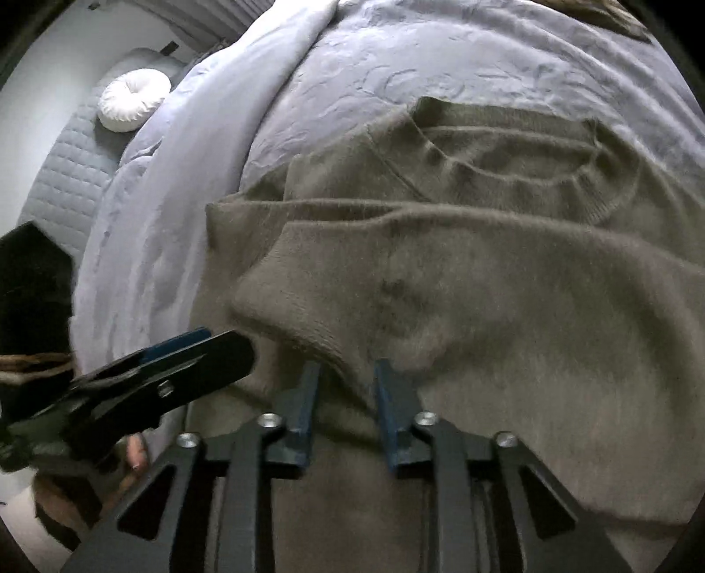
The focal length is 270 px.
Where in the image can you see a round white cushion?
(132,99)

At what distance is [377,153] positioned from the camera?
0.494 ft

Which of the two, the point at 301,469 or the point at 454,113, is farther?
the point at 454,113

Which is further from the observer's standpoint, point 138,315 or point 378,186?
point 138,315

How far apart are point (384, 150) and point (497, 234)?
3.47 inches

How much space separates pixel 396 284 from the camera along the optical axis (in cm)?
12.3

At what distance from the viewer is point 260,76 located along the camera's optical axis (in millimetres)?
276

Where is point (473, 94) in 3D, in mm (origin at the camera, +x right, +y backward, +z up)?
(87, -132, 142)

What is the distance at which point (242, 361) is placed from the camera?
10.5 centimetres

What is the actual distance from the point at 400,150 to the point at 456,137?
0.118 feet

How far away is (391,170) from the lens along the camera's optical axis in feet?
0.479

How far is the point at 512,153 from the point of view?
11.4 centimetres

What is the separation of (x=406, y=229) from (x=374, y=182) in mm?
44

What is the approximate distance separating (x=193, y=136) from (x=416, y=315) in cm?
39.9

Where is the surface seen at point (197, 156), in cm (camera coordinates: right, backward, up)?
(-19.3, -27.3, 18.5)

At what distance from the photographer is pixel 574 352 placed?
84 mm

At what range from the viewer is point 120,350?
0.266m
